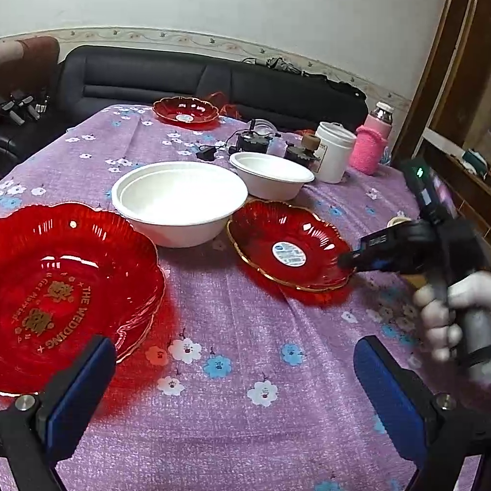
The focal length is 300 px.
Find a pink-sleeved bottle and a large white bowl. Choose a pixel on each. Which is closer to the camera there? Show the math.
Pink-sleeved bottle: at (370, 148), depth ≈ 65.1 cm
Large white bowl: at (183, 201), depth ≈ 38.4 cm
Comparison: 38.4 < 65.1
Closer: large white bowl
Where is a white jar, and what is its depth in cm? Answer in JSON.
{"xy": [333, 157], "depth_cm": 55.1}
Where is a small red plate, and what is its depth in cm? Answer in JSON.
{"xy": [290, 255], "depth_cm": 36.9}
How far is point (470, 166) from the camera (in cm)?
103.1
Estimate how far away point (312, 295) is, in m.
0.33
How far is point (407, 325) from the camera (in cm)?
32.1
